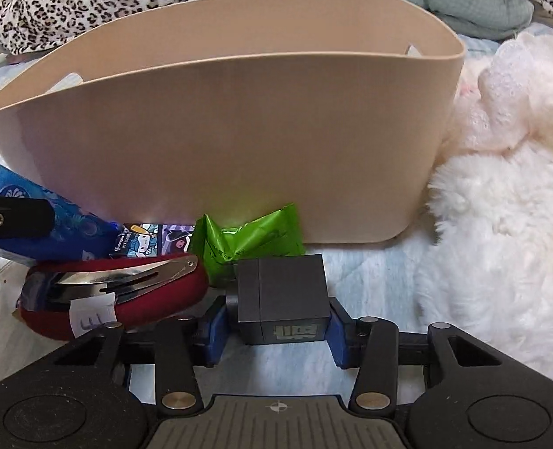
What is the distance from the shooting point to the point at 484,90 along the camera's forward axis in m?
0.129

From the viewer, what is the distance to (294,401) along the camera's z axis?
5.8 cm

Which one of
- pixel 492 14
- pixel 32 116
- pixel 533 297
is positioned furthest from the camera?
pixel 492 14

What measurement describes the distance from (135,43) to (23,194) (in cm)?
22.6

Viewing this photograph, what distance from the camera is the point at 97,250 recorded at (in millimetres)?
163

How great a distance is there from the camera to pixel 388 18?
0.219 metres

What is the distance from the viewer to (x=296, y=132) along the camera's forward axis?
12.4 centimetres

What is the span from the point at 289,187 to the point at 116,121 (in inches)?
3.26

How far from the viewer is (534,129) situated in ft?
0.391

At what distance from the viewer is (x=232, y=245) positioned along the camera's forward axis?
15.6 cm

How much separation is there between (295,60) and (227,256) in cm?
9.2

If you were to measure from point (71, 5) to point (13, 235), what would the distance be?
0.734 meters

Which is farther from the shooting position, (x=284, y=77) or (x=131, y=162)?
(x=131, y=162)

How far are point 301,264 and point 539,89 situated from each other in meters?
0.138

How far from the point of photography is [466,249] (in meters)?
0.115

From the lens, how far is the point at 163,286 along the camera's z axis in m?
0.135

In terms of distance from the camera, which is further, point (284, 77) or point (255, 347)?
point (255, 347)

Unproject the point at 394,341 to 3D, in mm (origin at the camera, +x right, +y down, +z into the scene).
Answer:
(31, 31, 80)

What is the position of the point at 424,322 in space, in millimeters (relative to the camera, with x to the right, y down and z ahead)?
(62, 41, 125)

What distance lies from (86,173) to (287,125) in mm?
110

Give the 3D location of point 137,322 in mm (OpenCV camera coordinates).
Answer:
(-63, 44, 134)

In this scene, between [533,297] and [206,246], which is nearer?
[533,297]

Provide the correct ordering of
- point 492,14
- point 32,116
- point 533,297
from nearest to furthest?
point 533,297 → point 32,116 → point 492,14
